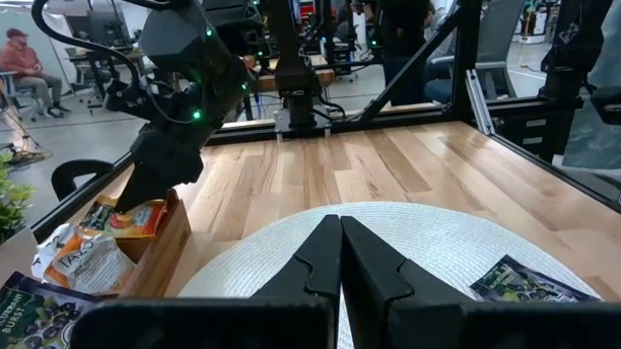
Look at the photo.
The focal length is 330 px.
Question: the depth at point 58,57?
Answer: 390.1 cm

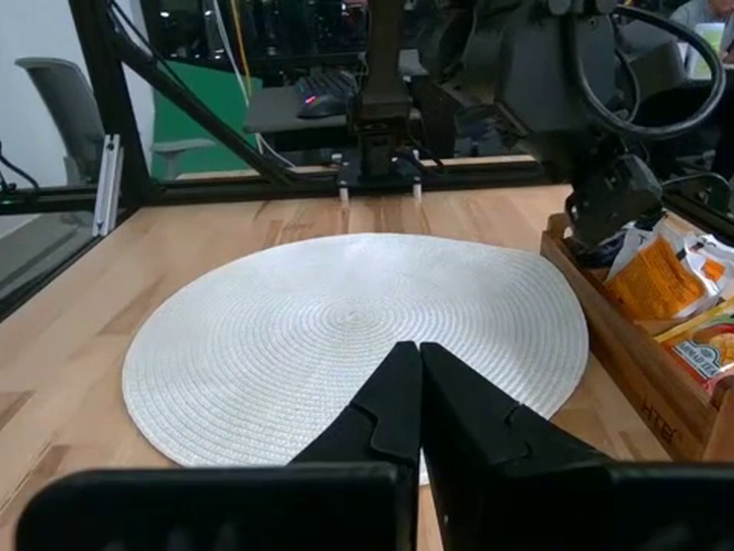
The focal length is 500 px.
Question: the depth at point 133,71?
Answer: 66.5 cm

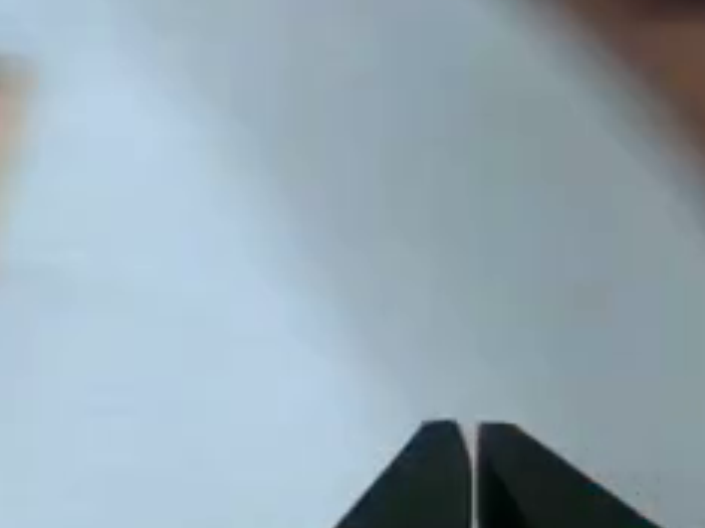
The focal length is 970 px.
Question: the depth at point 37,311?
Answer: 20.7 cm

